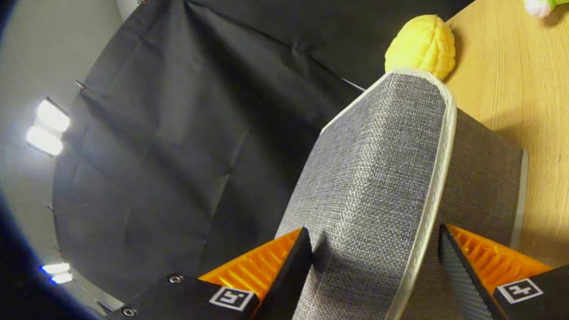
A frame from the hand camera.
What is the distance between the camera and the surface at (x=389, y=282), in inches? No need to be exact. Around 5 in.
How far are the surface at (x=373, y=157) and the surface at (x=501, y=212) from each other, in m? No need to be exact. It comes to 0.14 m.
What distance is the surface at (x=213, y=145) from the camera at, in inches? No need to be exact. About 41 in from the camera.
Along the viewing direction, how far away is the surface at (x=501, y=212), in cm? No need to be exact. The depth is 16 cm.
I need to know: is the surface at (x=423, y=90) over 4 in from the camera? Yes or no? Yes.
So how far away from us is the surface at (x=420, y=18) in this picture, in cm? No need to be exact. I'd say 37 cm.
